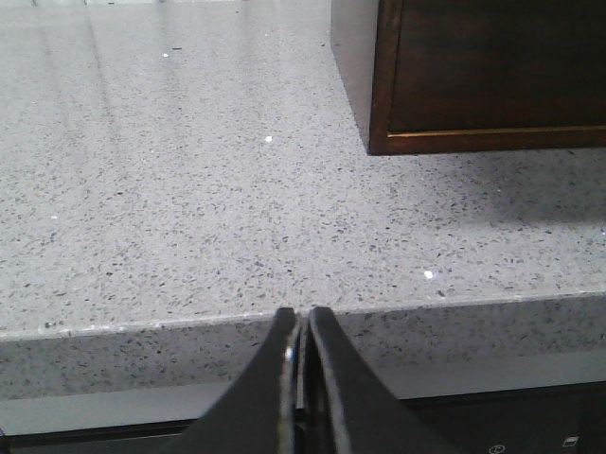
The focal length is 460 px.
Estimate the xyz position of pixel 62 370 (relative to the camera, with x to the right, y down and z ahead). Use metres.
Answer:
(-0.096, 0.066, 0.187)

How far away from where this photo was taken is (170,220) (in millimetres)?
232

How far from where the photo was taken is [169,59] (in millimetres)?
447

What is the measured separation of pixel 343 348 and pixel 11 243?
19.6cm

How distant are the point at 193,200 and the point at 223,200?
0.02 m

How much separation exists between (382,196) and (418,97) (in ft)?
0.21

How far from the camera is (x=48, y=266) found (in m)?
0.21

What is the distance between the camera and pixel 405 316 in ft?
0.62

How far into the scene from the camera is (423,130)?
279 millimetres

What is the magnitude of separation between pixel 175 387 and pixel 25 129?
0.23 m

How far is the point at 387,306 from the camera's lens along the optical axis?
0.610 feet

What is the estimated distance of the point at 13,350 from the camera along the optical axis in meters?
0.18

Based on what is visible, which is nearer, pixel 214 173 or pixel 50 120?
pixel 214 173

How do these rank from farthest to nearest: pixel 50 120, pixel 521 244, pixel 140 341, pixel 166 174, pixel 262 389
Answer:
pixel 50 120 → pixel 166 174 → pixel 521 244 → pixel 140 341 → pixel 262 389

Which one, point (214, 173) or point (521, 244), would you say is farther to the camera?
point (214, 173)

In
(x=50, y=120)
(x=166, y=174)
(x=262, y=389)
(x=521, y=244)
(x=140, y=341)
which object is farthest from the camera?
(x=50, y=120)

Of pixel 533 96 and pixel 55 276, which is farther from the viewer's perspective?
pixel 533 96

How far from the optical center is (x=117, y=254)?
0.693 feet

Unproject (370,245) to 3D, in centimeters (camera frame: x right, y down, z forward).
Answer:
(3.1, 1.8, 21.5)

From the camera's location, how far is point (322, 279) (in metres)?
0.20

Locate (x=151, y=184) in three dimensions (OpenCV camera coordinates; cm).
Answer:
(-8.5, -1.2, 25.9)

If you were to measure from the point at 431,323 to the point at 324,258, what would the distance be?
0.05 m
